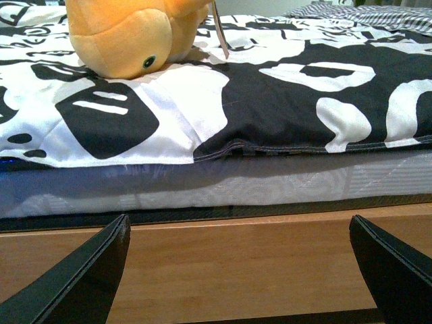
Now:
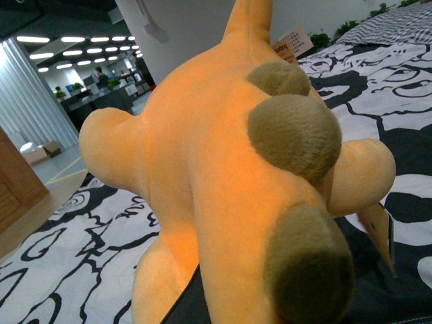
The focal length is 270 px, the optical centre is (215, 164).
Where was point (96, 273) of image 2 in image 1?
on the gripper
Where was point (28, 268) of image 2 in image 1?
out of view
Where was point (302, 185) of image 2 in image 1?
moved
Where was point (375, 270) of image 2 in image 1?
on the gripper
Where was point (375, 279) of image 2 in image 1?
on the gripper
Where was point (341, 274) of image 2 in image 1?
on the gripper
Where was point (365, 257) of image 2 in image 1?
on the gripper
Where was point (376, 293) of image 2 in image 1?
on the gripper
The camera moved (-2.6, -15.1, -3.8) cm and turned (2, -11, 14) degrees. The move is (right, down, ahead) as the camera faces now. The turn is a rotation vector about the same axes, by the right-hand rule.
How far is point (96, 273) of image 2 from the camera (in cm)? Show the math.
Same point in image 1: it moves with the camera, so can't triangulate
Estimated depth: about 6.9 cm
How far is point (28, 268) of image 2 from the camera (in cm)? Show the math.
Same point in image 1: out of view, so can't triangulate
Estimated depth: about 47.3 cm
